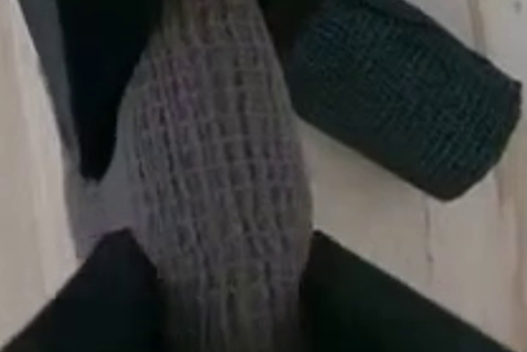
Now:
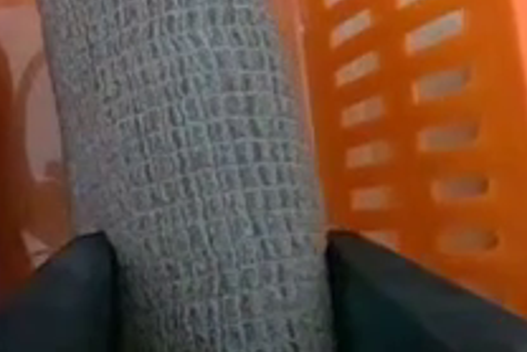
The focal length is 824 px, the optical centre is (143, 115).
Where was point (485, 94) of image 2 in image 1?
out of view
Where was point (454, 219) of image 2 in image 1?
out of view
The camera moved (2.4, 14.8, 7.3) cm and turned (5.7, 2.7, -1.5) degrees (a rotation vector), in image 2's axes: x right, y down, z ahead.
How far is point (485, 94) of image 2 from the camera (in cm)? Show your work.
In image 1: out of view, so can't triangulate
Depth by eye ≈ 10.4 cm
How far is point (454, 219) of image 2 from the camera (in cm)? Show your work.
In image 1: out of view, so can't triangulate
Depth by eye ≈ 11.3 cm
